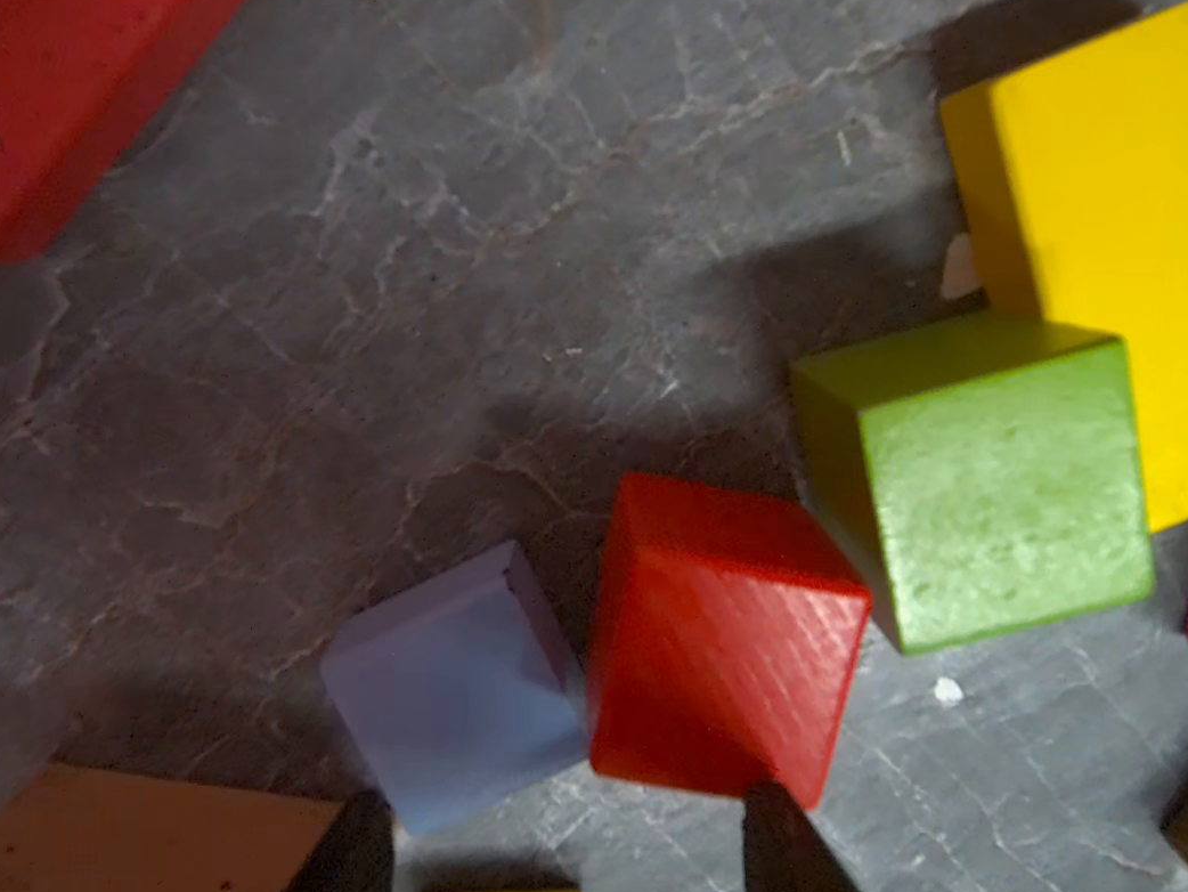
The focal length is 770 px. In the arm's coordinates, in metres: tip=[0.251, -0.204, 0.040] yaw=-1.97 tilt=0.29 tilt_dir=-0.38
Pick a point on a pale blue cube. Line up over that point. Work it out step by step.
Pale blue cube: at (456, 690)
Where the gripper would land: (569, 748)
Offset right in the picture ≈ -0.016 m
Offset up in the picture ≈ 0.009 m
Picture right, in the arm's axes = (cos(yaw), sin(yaw)) = (cos(-1.97), sin(-1.97)) = (-0.389, -0.921)
Picture up, in the arm's axes = (-sin(yaw), cos(yaw)) = (0.921, -0.389)
Move = offset right × picture right + offset up × picture up = -0.016 × (-0.389, -0.921) + 0.009 × (0.921, -0.389) = (0.015, 0.011) m
Goal = tip + move = (0.251, -0.204) + (0.015, 0.011) = (0.266, -0.193) m
Distance to move = √(0.015² + 0.011²) = 0.019 m
Lined up to begin with (within 0.02 m)? 0.019 < 0.02, so yes
